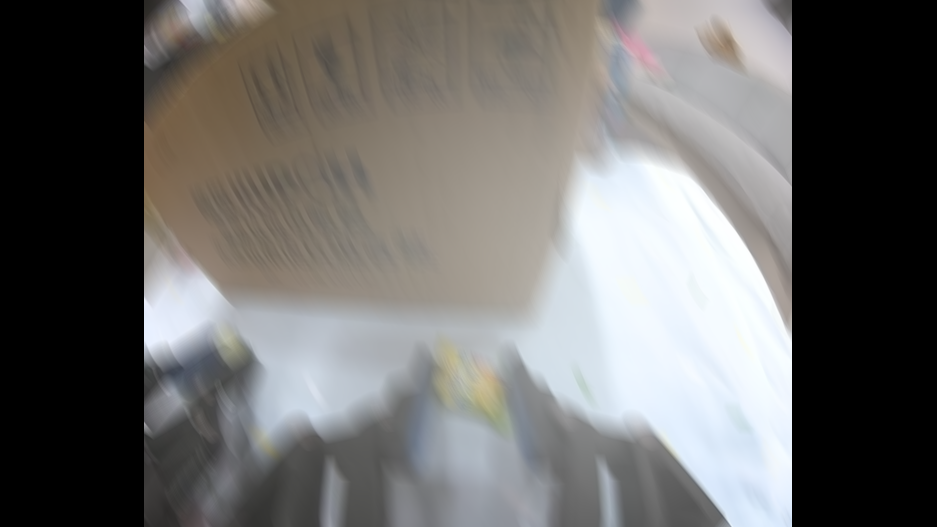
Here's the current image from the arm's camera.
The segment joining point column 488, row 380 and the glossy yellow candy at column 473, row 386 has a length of 7 mm.
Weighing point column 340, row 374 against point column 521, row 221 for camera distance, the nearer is point column 521, row 221.
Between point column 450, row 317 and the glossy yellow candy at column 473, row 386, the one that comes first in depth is the glossy yellow candy at column 473, row 386.
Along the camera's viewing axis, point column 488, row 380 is 106 mm out.
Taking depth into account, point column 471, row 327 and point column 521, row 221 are 70 mm apart.
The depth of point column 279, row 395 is 111 mm.
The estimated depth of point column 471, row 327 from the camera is 138 mm.
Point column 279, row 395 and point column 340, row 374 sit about 42 mm from each other.
